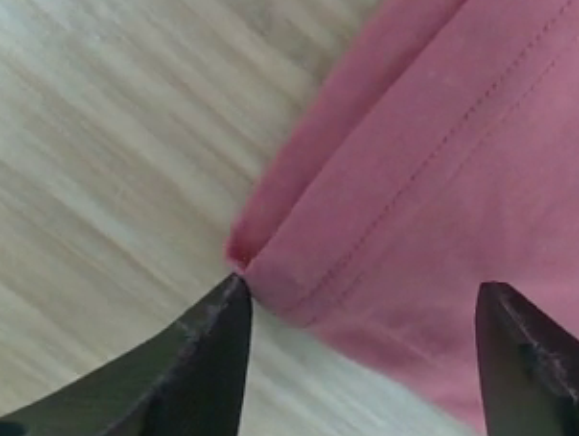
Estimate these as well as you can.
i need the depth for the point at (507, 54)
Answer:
~5.6 inches
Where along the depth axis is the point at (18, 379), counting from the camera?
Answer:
~6.5 inches
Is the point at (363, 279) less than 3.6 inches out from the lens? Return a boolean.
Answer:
False
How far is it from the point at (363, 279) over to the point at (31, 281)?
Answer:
~2.6 inches
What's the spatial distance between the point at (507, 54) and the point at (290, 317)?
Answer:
~2.7 inches
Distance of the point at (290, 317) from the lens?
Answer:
~6.3 inches
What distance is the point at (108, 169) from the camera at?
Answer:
~5.9 inches
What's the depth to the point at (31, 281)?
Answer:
~6.2 inches
